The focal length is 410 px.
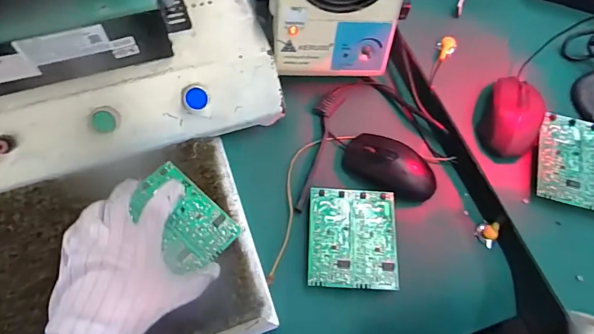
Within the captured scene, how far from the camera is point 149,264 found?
1.154 feet

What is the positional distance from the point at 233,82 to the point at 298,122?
100mm

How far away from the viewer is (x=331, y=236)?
45.1 cm

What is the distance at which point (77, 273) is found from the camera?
33.2cm

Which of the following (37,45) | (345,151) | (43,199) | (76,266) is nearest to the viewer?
(76,266)

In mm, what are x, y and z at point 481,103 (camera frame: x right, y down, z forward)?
(225, -77, 500)

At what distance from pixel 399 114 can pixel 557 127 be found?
0.18m

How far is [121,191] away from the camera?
39.6cm

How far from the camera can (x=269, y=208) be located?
0.47 meters

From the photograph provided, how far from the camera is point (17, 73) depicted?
1.339ft

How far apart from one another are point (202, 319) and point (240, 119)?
0.23 metres

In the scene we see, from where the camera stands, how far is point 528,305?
0.45m

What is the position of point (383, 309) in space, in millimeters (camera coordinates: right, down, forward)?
(98, 160, 463)

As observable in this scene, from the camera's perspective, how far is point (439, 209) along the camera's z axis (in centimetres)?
48.2

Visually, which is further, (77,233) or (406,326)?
(406,326)

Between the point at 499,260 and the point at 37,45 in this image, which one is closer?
the point at 37,45

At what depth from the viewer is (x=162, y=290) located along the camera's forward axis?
354 millimetres

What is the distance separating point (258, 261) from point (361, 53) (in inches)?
10.83

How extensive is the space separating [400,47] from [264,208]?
274 millimetres

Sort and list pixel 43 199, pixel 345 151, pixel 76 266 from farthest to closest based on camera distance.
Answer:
pixel 345 151 > pixel 43 199 > pixel 76 266

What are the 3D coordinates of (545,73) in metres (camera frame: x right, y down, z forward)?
(0.326, -0.123, 0.537)

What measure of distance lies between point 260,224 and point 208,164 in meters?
0.09

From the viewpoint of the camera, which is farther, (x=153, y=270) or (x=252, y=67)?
(x=252, y=67)
